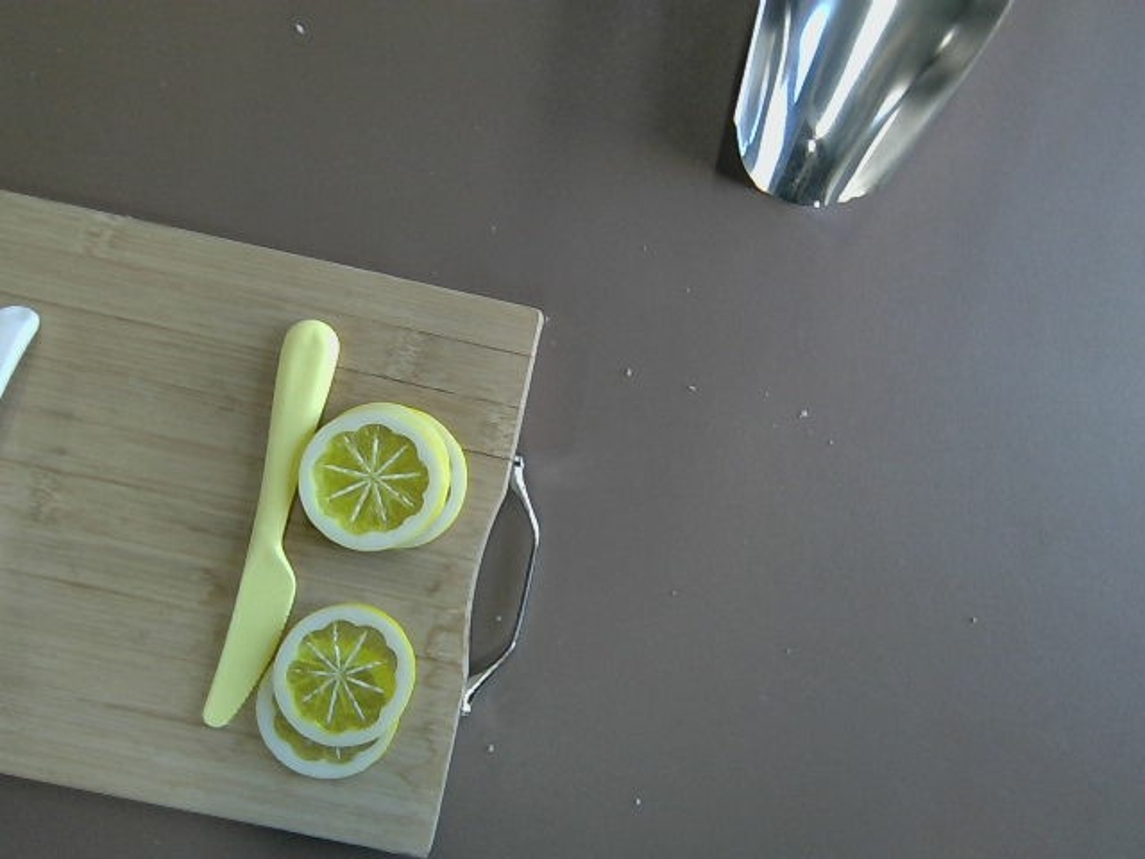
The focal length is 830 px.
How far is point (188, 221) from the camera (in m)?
0.359
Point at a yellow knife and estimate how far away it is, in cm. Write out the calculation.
Location: (308, 357)
Edges: (235, 712), (320, 322)
Span in pixels = √((320 - 235)² + (712 - 322)²) = 399 px
Actual span ≈ 16.8 cm
Distance from the camera = focal length × actual span / span in pixels = 830 × 16.8 / 399 = 34.9 cm
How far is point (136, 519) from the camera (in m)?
0.344
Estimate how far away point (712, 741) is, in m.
0.371
